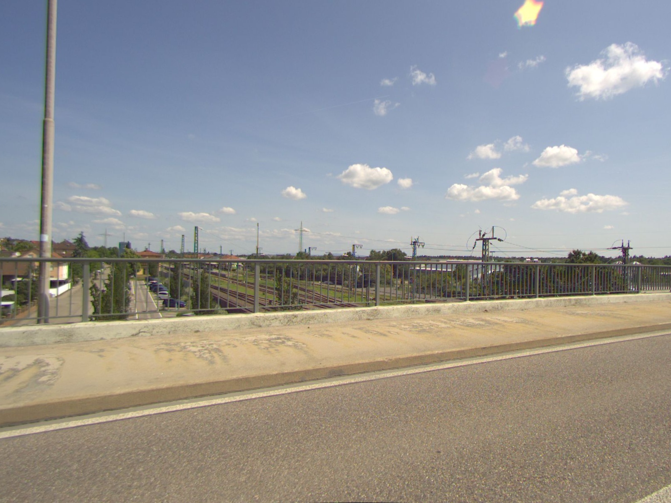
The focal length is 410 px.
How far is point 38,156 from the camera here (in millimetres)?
6182

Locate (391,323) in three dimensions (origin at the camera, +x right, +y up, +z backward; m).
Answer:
(1.05, -1.28, -7.56)

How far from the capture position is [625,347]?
6381 millimetres

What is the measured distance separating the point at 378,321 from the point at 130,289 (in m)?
4.16

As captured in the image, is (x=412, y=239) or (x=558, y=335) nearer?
(x=558, y=335)

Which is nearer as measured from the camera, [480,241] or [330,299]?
[330,299]

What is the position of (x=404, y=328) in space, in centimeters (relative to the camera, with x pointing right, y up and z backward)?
(120, -129, -707)

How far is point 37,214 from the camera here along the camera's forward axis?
625 centimetres

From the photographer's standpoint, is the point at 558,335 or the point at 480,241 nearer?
the point at 558,335

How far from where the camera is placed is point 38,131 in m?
6.19

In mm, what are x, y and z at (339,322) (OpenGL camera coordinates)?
(76, -1242, -7532)

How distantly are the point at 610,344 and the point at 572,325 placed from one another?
89 cm

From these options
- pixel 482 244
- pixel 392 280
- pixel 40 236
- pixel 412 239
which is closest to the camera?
pixel 40 236

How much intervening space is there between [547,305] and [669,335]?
285 cm

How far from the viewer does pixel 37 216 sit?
6256 millimetres

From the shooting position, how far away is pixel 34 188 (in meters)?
6.22

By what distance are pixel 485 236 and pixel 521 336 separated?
2881cm

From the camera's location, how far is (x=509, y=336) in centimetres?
651

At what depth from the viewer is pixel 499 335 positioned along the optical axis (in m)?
6.53

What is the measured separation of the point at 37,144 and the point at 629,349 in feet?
30.8

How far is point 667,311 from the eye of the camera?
9.47m

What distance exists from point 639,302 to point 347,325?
9.43 metres

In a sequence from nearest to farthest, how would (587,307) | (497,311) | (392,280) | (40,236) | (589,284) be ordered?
(40,236), (392,280), (497,311), (587,307), (589,284)
